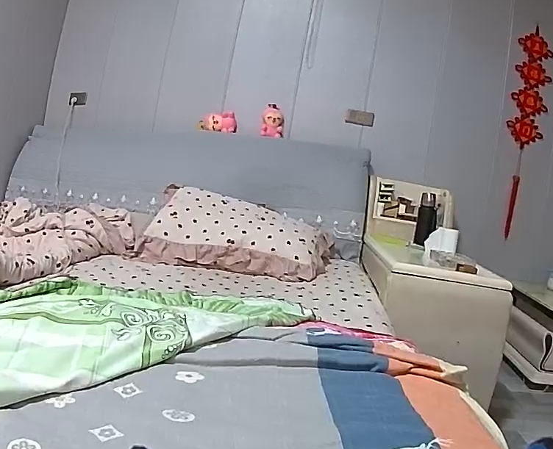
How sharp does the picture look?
A bit soft and grainy
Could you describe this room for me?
This is a bedroom with pale grey panelled walls and a bed covered in several patterned fabrics. Two pink toys sit on top of the padded headboard, and a cream bedside cabinet holding a dark bottle and other small items stands to the right. A red ornament hangs on the wall at the far right.
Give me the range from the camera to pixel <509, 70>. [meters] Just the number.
2.41
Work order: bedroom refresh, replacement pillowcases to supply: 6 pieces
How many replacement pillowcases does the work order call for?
The work order calls for 6 pieces.
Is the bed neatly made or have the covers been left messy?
The covers have been left messy, lying rumpled across the bed.
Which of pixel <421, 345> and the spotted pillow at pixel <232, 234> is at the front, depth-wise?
pixel <421, 345>
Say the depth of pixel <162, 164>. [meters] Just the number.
2.31
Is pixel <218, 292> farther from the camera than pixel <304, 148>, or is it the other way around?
pixel <304, 148>
